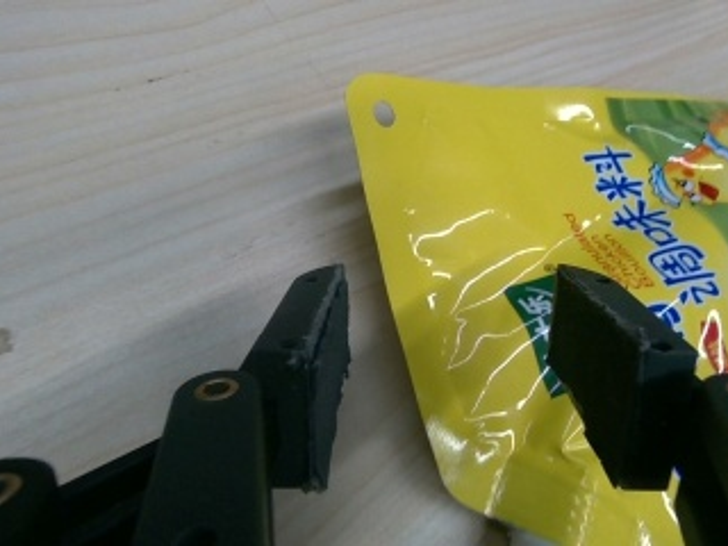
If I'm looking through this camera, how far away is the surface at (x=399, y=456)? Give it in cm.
approx. 12.6 centimetres
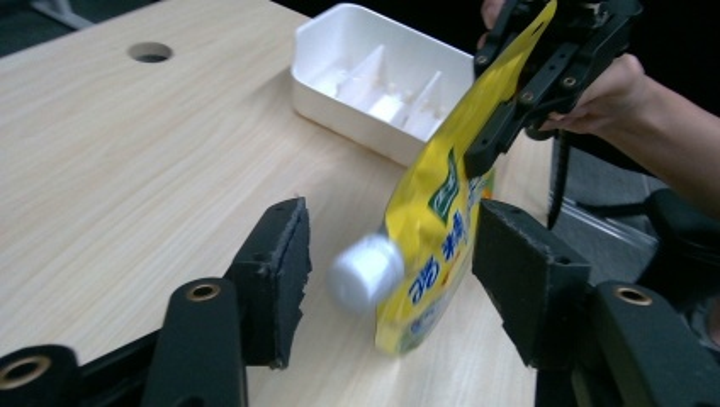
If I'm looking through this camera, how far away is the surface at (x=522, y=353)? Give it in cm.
approx. 7.8 centimetres
